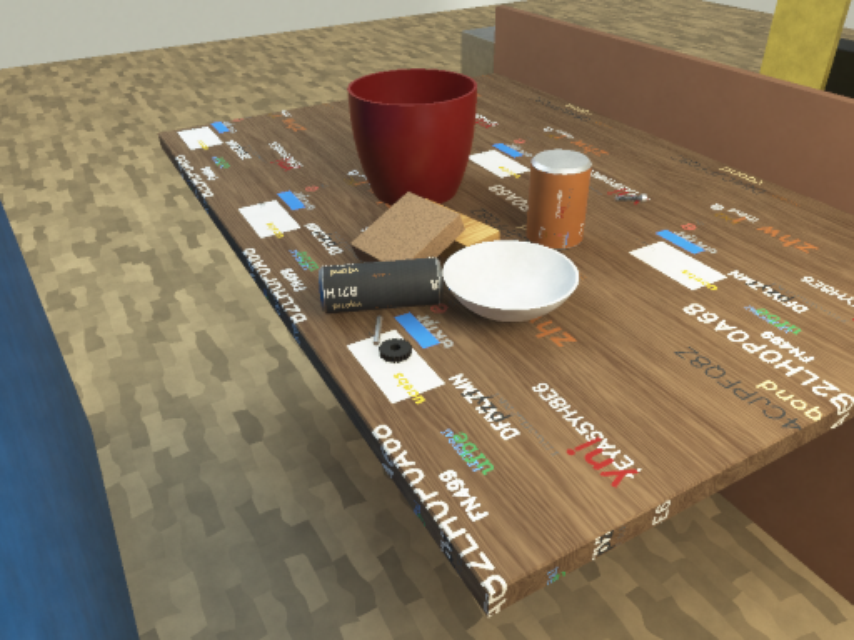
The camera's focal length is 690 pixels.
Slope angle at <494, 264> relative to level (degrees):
49
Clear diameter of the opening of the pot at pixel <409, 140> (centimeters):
17.3
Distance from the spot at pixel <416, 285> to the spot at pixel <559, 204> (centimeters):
22.5
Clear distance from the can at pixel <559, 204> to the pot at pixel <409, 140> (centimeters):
12.2
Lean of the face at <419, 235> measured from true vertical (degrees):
68
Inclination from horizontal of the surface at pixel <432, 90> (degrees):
88
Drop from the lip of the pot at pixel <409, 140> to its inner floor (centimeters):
14.8
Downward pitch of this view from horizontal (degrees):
34
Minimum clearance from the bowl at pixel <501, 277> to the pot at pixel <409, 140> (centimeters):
18.4
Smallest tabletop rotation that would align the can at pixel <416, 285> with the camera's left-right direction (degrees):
7
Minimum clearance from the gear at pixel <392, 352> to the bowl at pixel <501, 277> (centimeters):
7.1
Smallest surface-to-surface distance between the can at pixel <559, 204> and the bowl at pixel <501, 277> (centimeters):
6.2
